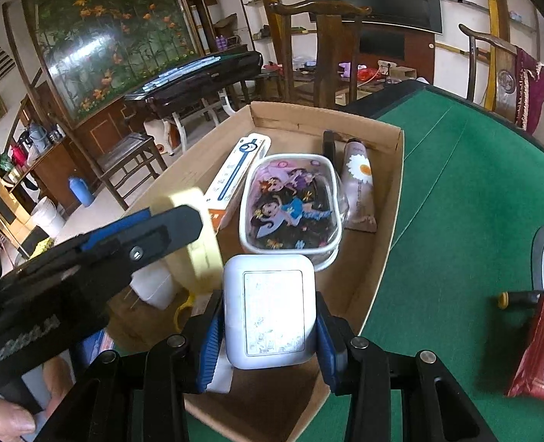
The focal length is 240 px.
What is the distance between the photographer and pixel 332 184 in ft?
0.514

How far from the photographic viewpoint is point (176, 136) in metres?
2.031

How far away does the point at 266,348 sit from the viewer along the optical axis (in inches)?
3.42

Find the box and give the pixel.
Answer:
(383, 216)

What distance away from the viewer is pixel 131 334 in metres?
0.137

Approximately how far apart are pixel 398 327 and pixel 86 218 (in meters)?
2.411

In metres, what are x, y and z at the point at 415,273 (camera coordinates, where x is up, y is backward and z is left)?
(-0.038, -0.153, -0.109)

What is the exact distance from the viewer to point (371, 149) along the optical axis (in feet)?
0.812

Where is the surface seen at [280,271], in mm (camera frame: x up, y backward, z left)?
(-21, -96, -4)

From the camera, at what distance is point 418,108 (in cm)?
34.5

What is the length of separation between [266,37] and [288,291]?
9.801ft

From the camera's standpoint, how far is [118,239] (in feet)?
0.243

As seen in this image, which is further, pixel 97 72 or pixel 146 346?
pixel 97 72

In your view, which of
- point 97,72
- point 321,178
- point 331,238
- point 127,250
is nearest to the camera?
point 127,250

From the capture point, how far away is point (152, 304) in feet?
0.495

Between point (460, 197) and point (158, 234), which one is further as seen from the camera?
point (460, 197)

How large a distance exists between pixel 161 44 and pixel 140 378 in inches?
124.61

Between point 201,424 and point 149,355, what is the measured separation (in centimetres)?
9.5
